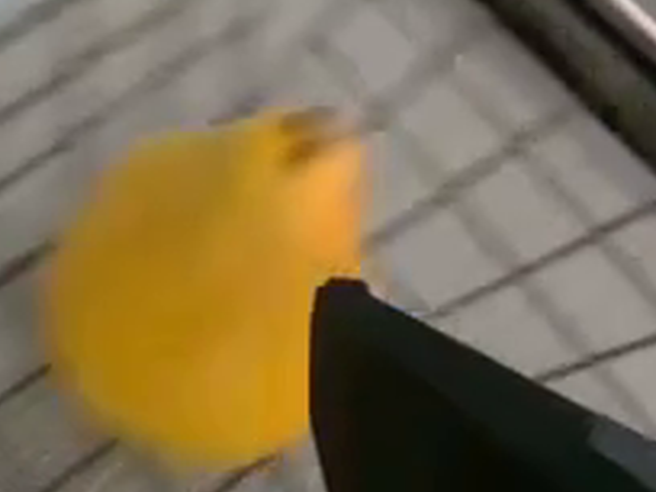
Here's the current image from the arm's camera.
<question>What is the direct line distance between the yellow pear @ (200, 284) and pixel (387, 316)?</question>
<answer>Looks like 12.0 centimeters.</answer>
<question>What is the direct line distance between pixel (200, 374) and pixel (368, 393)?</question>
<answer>Looks like 13.4 centimeters.</answer>
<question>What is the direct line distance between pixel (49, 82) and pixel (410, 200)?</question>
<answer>Looks like 10.7 centimeters.</answer>
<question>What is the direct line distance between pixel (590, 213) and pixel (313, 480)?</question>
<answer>Looks like 11.4 centimeters.</answer>
